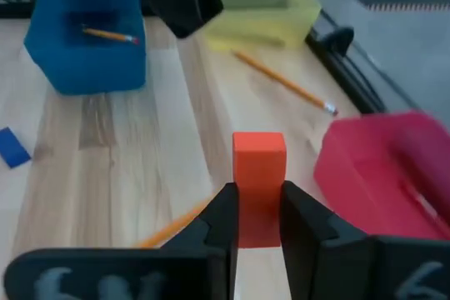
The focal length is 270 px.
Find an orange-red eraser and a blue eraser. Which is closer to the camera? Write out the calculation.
Orange-red eraser: at (259, 149), depth ≈ 10.0 cm
Blue eraser: at (15, 155), depth ≈ 26.6 cm
Depths: 10.0 < 26.6
Closer to the camera: orange-red eraser
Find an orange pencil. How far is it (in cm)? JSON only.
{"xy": [324, 105], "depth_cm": 37.0}
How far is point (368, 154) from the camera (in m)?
0.314
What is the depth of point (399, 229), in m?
0.267
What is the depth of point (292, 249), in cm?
8.5
